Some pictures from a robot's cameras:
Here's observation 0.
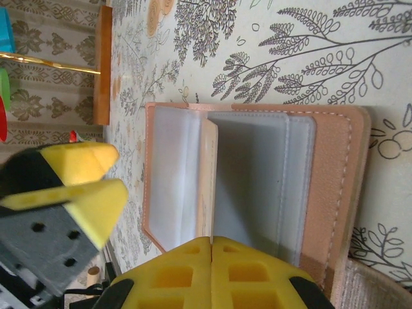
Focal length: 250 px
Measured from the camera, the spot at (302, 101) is 8.5 cm away.
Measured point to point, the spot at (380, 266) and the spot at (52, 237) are 14.6 cm apart.
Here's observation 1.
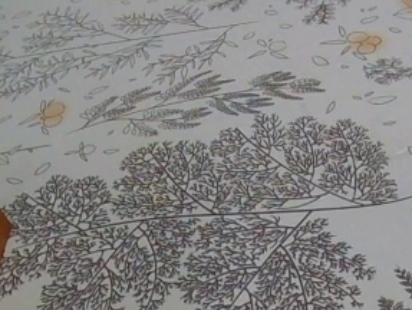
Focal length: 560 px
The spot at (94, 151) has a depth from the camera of 24.6 cm.
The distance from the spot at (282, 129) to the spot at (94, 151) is 8.0 cm.
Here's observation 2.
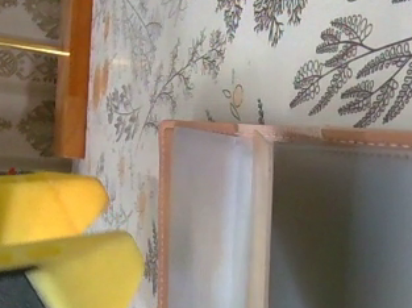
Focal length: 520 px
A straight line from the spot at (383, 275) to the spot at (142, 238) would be 19.9 cm long.
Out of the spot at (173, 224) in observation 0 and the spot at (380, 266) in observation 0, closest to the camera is the spot at (380, 266) in observation 0.
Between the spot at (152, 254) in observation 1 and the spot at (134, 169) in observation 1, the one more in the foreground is the spot at (152, 254) in observation 1.
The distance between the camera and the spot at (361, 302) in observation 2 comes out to 9.1 cm.
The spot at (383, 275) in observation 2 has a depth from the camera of 8.7 cm.
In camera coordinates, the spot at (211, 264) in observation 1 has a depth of 18.9 cm.
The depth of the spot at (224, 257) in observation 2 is 14.7 cm.
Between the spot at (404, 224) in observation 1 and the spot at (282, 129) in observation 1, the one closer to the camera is the spot at (404, 224) in observation 1.
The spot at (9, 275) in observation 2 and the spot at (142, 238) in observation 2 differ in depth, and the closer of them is the spot at (9, 275) in observation 2.
